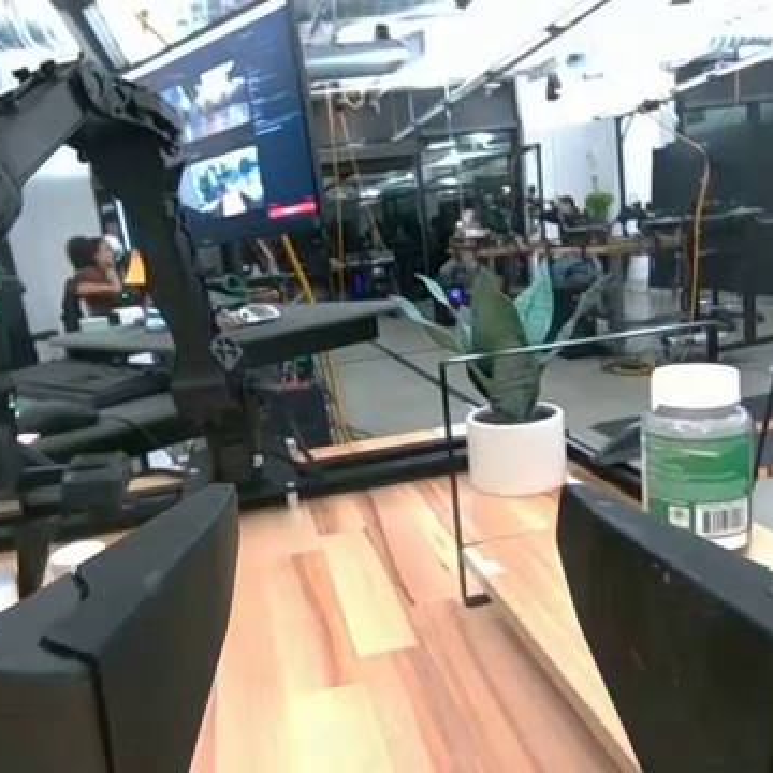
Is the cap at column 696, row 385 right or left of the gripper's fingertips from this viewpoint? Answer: right
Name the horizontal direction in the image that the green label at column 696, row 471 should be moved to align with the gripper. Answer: left
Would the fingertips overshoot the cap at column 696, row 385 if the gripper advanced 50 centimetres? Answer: yes
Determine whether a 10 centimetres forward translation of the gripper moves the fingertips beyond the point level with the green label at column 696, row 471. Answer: no
